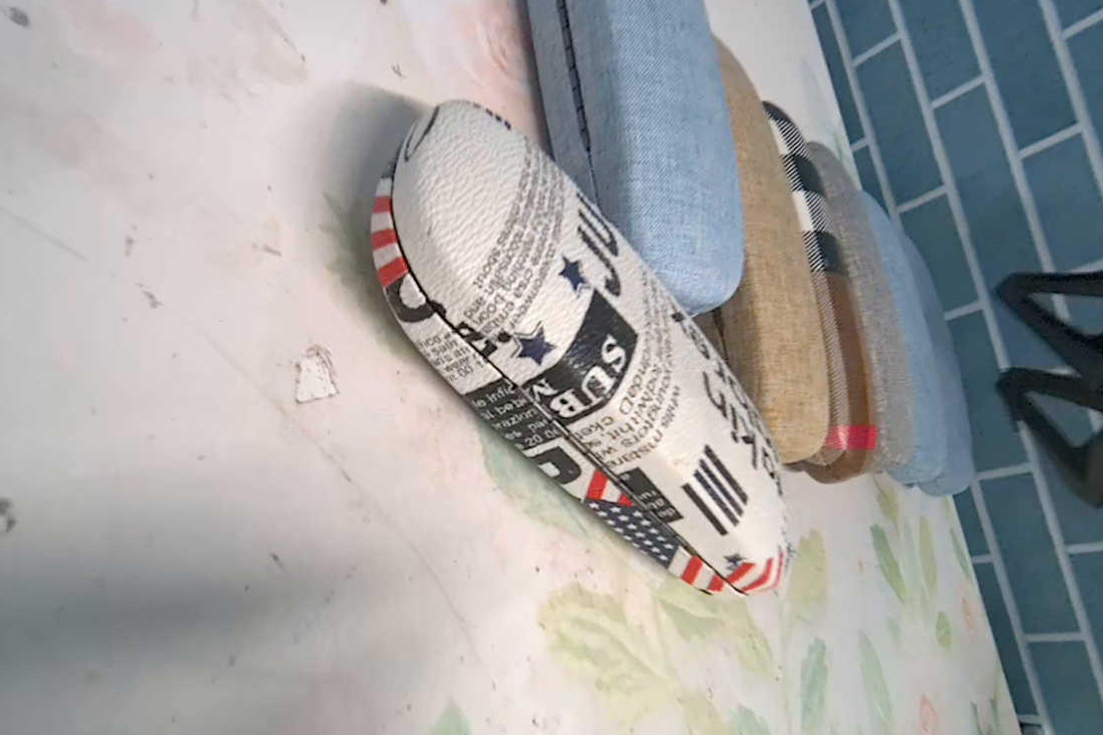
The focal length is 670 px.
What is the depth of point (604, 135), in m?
0.193
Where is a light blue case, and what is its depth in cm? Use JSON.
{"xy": [620, 25], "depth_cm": 19.6}
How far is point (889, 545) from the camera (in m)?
0.379
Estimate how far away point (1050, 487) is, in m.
0.523
